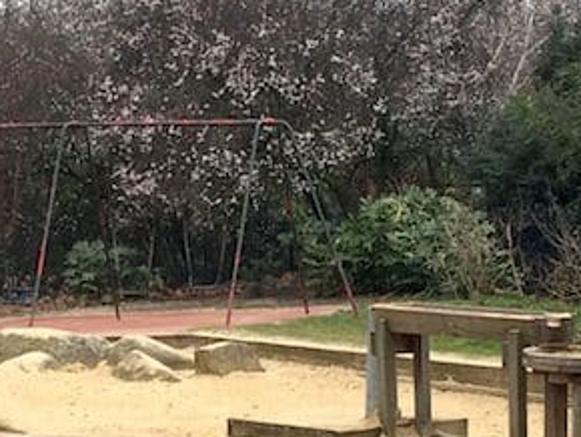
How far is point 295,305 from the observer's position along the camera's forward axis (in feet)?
94.2

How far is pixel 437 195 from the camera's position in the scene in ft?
103

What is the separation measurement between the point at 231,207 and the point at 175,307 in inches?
135

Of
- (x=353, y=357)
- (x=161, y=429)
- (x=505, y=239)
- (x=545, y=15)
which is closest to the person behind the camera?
(x=161, y=429)

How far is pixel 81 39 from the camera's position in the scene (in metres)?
34.5

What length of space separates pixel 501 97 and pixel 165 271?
8563mm

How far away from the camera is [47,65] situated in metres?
34.2

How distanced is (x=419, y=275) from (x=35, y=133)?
8.95 meters

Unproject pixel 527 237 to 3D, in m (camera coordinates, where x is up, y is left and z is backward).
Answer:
(-0.32, -3.86, -27.32)

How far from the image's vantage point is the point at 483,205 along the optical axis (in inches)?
1216

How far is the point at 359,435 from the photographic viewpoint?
12085 mm

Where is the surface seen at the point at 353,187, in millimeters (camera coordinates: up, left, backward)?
(641, -1299, -34421)

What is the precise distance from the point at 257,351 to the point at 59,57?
15728 millimetres

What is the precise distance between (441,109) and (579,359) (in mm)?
23335

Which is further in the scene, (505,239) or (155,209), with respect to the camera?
(155,209)

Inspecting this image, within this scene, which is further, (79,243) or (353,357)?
(79,243)

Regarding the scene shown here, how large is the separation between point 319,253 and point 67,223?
570cm

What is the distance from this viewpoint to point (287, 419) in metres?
13.8

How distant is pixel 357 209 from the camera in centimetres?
3360

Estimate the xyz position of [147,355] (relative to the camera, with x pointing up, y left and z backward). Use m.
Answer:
(-1.49, 1.56, -17.87)

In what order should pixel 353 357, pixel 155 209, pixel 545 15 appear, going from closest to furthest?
pixel 353 357
pixel 155 209
pixel 545 15

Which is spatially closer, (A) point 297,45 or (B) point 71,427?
(B) point 71,427

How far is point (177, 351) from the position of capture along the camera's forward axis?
1896 cm
